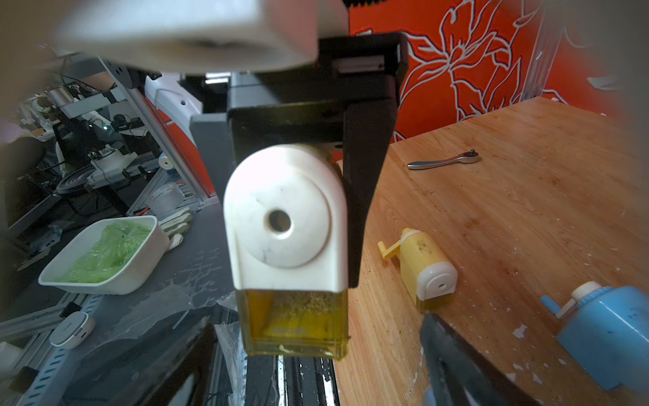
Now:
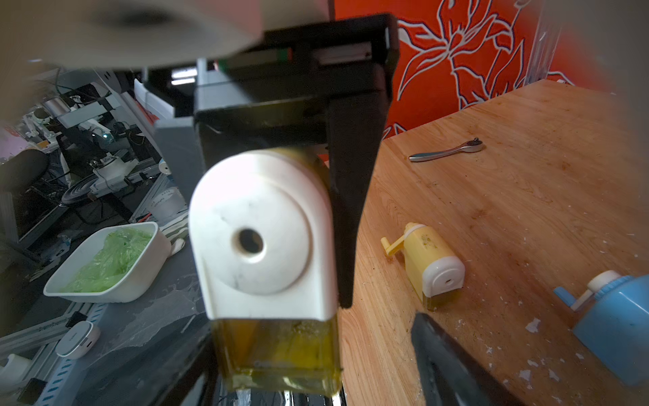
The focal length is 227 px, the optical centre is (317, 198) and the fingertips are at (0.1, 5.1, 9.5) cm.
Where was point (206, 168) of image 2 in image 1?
[237, 158]
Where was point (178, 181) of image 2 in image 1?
[207, 171]
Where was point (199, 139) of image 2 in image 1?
[231, 133]
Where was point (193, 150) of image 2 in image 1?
[225, 142]
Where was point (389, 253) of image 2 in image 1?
[385, 256]
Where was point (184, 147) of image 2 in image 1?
[217, 139]
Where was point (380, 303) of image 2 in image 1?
[374, 305]
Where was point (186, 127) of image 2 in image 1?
[220, 122]
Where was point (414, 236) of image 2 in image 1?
[410, 241]
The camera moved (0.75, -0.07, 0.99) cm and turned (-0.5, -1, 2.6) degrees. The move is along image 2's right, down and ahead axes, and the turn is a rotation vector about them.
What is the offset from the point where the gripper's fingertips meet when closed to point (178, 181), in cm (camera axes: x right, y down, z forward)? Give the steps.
In image 1: (207, 171)
Lens distortion: small
With the camera's turn undone = (207, 171) rotated by (0.5, 1, -2.6) degrees = (211, 174)
Parallax in x = 211 - 178 = 33 px
Pixels from centre = 211 - 317 = -106 px
Depth = (focal length * move right - pixels from centre * move ahead) / parallax = (227 * 0.75 - (-106) * 0.99) / 33 = (170.25 - (-104.94)) / 33 = 275.19 / 33 = 8.3 cm
Right of the camera = (x - centre x) * depth / focal length = (178 - 317) * 8.3 / 227 = -5.1 cm
Down from the camera = (y - centre y) * depth / focal length = (181 - 198) * 8.3 / 227 = -0.6 cm
Offset = (right, down, depth) - fingertips = (-5.1, -0.6, 8.3) - (0.1, 5.1, 9.5) = (-5.2, -5.7, -1.2) cm
Would closing now pinch that exact spot? no
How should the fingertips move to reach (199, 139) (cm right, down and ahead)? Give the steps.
In image 1: (231, 133)
Lens distortion: small
With the camera's turn undone = (231, 133) rotated by (0.5, 1, -2.6) degrees = (232, 135)
Parallax in x = 232 - 199 = 33 px
Pixels from centre = 232 - 317 = -85 px
Depth = (focal length * move right - pixels from centre * move ahead) / parallax = (227 * 0.75 - (-85) * 0.99) / 33 = (170.25 - (-84.15)) / 33 = 254.4 / 33 = 7.7 cm
Right of the camera: about -4.0 cm
Down from the camera: about -1.8 cm
Offset = (right, down, depth) - fingertips = (-4.0, -1.8, 7.7) - (0.1, 5.1, 9.5) = (-4.1, -6.9, -1.8) cm
Would closing now pinch that exact spot? no
